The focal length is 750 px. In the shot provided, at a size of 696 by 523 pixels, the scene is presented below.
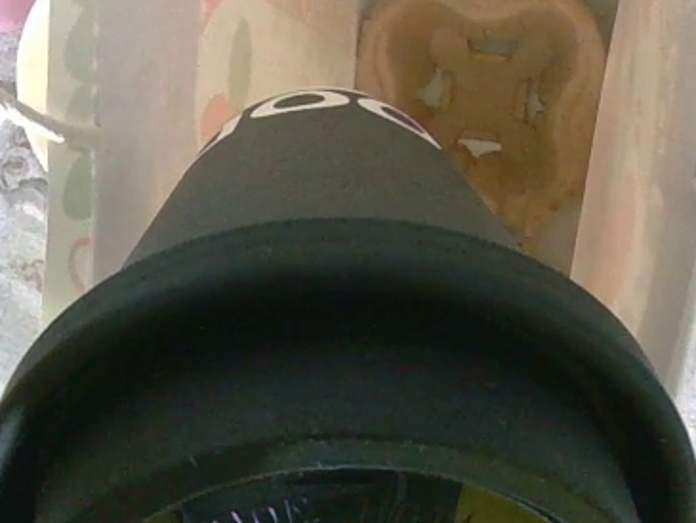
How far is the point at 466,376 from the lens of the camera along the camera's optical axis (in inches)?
2.72

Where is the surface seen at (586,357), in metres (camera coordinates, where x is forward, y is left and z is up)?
(0.074, -0.024, -0.010)

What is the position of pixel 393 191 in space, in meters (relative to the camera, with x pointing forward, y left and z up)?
(0.097, -0.006, 0.009)

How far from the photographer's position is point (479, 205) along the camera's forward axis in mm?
109

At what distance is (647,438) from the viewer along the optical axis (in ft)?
0.26

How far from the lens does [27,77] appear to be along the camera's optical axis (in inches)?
10.60

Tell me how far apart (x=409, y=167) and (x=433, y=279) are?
0.04m

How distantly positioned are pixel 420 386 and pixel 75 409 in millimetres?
37

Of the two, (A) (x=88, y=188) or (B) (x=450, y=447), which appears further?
(A) (x=88, y=188)

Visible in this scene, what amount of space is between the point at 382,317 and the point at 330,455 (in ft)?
0.05

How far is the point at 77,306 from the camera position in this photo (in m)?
0.07

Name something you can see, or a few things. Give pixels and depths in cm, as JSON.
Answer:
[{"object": "moulded pulp carrier", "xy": [485, 77], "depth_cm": 35.4}, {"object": "takeout coffee", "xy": [342, 344], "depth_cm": 7.0}]

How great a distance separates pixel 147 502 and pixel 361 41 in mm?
293

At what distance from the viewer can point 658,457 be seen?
8.1cm

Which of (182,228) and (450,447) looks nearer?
(450,447)

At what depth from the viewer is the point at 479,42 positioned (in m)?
0.34

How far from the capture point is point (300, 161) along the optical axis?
0.11m

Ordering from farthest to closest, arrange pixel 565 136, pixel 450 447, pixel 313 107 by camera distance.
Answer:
pixel 565 136 → pixel 313 107 → pixel 450 447
